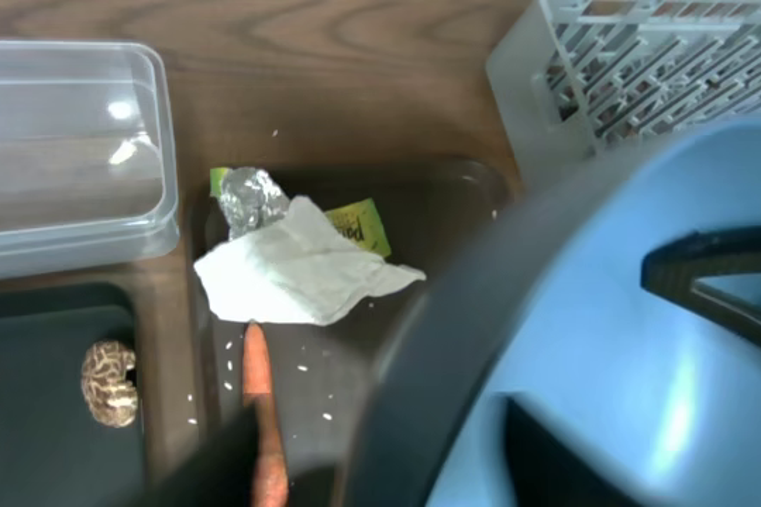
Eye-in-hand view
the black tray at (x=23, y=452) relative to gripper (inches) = left by 9.5, down by 7.1, forward by 5.6
